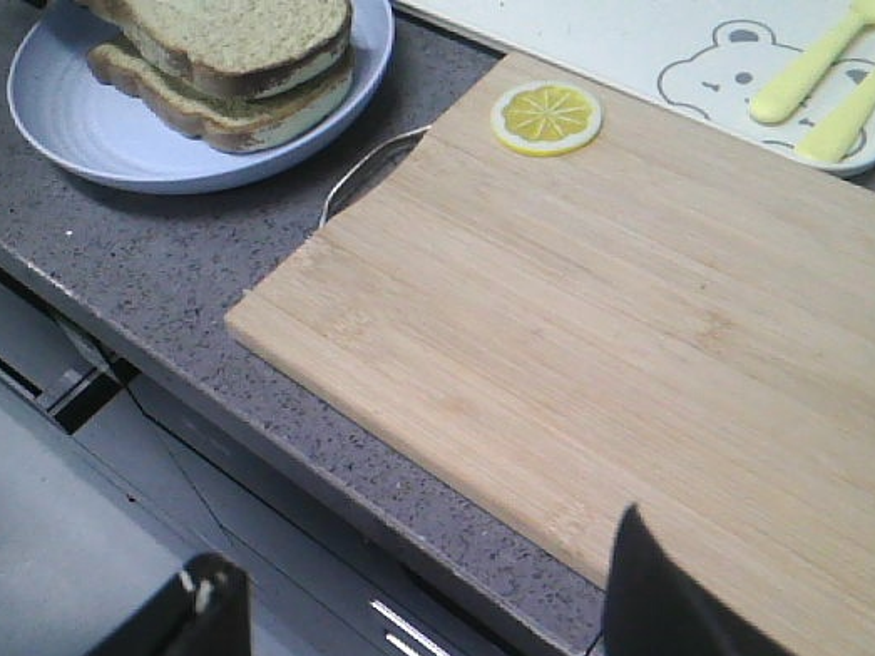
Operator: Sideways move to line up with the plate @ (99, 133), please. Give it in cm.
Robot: Left: 18.5cm
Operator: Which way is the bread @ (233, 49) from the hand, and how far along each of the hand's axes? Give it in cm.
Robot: Left: 9.5cm, up: 8.2cm and forward: 36.9cm
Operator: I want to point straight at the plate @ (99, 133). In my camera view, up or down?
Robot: Up
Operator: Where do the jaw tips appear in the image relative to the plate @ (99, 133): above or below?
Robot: Below
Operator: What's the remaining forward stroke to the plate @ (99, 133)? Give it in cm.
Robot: 40.7cm
